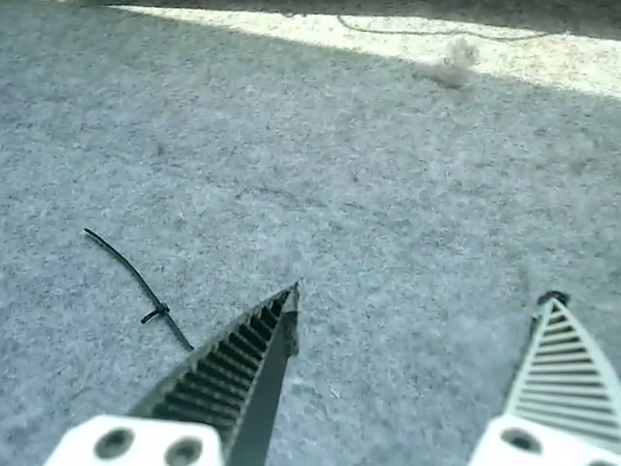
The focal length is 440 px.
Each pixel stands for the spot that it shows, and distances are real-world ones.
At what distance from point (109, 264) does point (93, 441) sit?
0.184 meters

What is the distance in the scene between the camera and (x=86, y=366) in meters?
0.210

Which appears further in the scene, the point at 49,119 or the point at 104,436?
the point at 49,119

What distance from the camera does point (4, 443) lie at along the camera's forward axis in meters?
0.196

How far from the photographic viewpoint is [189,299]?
22.3 centimetres

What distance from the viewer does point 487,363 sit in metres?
0.189

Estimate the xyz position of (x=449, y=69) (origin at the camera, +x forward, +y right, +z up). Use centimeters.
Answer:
(29.0, 9.2, 10.7)

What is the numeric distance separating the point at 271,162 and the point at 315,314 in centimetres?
10.2

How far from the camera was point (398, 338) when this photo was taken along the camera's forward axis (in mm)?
199

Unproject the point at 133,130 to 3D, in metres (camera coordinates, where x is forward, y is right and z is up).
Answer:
(0.295, -0.118, 0.068)

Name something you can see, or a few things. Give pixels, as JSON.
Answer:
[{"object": "black cable tie", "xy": [154, 313]}, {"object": "thin cord", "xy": [408, 34]}]

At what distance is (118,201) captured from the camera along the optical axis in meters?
0.263

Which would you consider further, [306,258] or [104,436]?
[306,258]

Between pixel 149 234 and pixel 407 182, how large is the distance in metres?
0.148

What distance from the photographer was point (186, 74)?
321 mm

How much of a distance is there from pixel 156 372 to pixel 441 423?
12.8 centimetres

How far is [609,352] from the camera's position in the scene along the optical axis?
185mm

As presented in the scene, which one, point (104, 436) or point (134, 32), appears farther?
point (134, 32)
